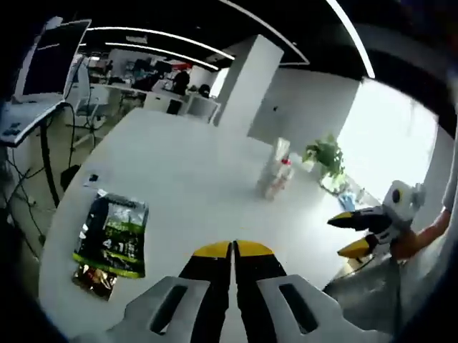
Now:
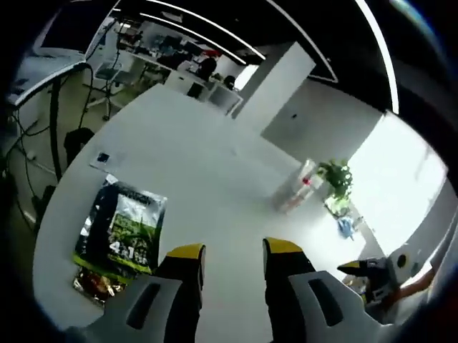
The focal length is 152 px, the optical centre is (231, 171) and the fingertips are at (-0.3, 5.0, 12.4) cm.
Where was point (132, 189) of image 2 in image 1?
[120, 197]
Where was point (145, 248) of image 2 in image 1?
[133, 242]
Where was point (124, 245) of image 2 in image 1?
[115, 241]
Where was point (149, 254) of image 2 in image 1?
[136, 247]
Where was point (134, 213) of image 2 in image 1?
[123, 216]
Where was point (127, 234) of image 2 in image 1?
[117, 232]
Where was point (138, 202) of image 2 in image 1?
[126, 207]
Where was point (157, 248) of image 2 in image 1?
[142, 241]
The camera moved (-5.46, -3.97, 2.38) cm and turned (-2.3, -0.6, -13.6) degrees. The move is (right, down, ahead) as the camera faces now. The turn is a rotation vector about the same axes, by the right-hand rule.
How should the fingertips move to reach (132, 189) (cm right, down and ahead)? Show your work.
Match in image 1: (120, 197)
Lens distortion: too large to triangulate
Estimated depth ~ 21.6 cm
Right of the camera ~ -16.8 cm
Down from the camera ~ 2.9 cm
From the fingertips = (right, down, depth) - fingertips = (-16.8, 2.9, 21.6) - (-0.3, 5.0, 12.4) = (-16.5, -2.1, 9.2) cm
Is that point where the fingertips would close? no
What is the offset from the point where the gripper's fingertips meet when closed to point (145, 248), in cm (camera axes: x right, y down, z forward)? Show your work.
Match in image 1: (133, 242)
Lens distortion: too large to triangulate
Estimated depth ~ 16.2 cm
Right of the camera ~ -11.7 cm
Down from the camera ~ 10.4 cm
From the fingertips = (right, down, depth) - fingertips = (-11.7, 10.4, 16.2) - (-0.3, 5.0, 12.4) = (-11.4, 5.4, 3.8) cm
Is that point where the fingertips would close? no
